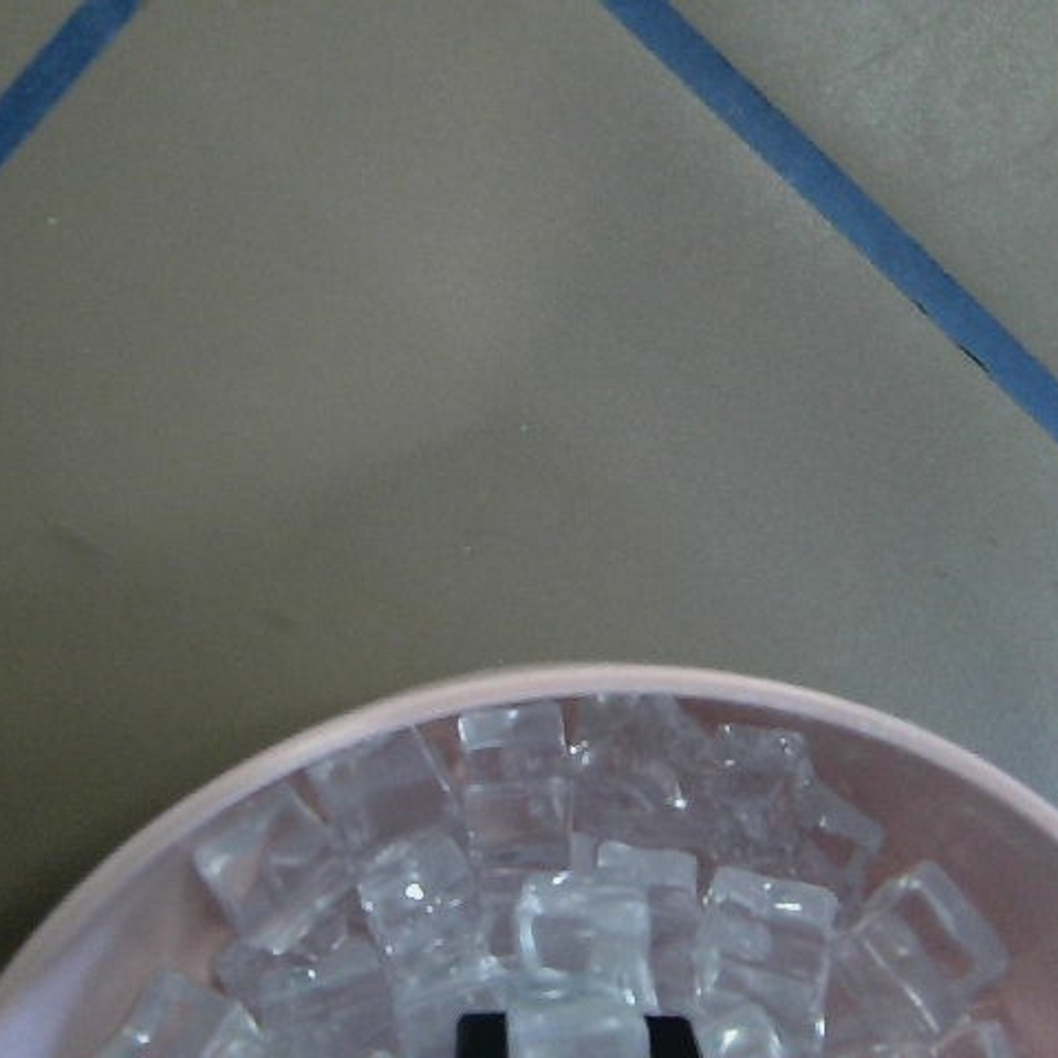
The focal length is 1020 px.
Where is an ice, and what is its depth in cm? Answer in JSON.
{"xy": [272, 865], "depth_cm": 18.7}
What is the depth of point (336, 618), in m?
0.233
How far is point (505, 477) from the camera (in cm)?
23.2
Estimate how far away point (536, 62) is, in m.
0.225
